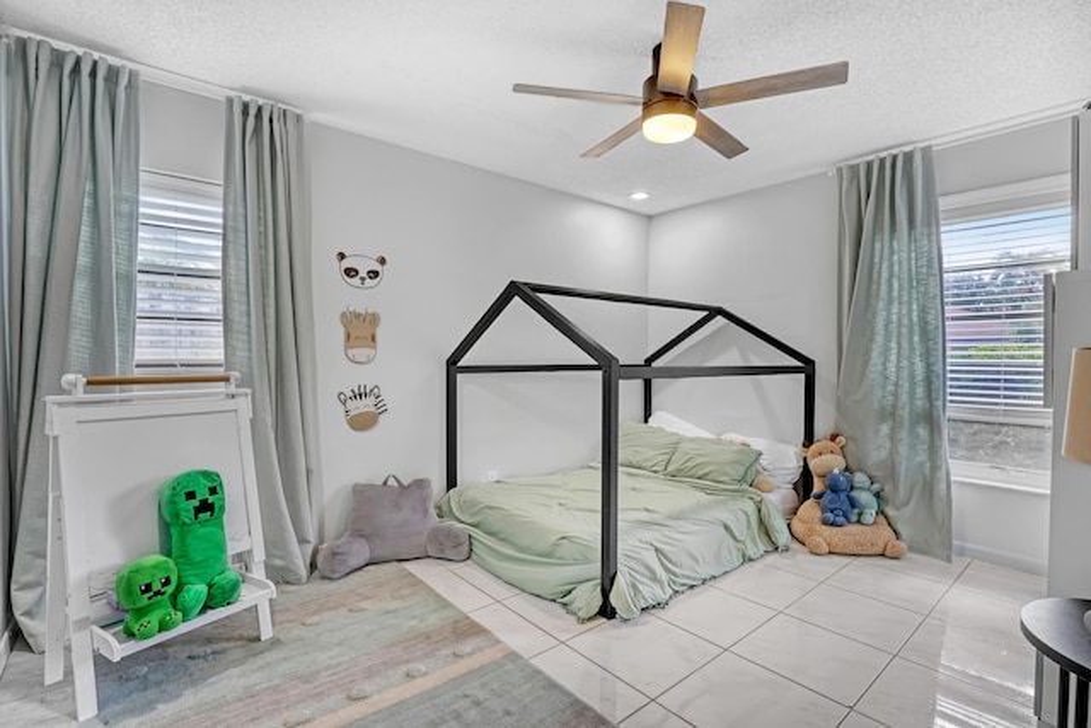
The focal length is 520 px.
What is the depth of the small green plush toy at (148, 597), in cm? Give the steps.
Opposite edges: (148, 555), (148, 638)
Real span ≈ 27.6 cm
Apparent span = 638 − 555 = 83 px
Distance = focal length × real span ÷ apparent span = 520 × 27.6 ÷ 83 = 172.9 cm
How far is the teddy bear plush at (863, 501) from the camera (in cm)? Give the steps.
Opposite edges: (865, 473), (863, 525)
Real span ≈ 30.3 cm
Apparent span = √((865 − 863)² + (525 − 473)²) = 52 px
Distance = focal length × real span ÷ apparent span = 520 × 30.3 ÷ 52 = 303.0 cm
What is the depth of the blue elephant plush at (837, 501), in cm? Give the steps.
Opposite edges: (837, 470), (837, 527)
Real span ≈ 33.7 cm
Apparent span = 527 − 470 = 57 px
Distance = focal length × real span ÷ apparent span = 520 × 33.7 ÷ 57 = 307.4 cm
